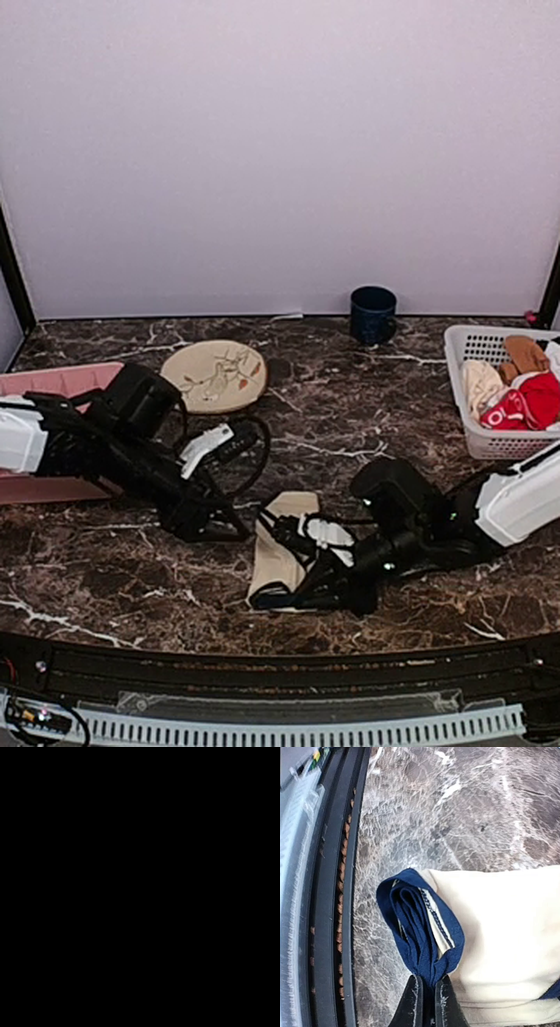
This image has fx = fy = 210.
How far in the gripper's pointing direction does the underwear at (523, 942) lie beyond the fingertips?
About 0.7 centimeters.

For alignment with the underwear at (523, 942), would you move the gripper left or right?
Right.

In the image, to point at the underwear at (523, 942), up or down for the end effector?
Up.

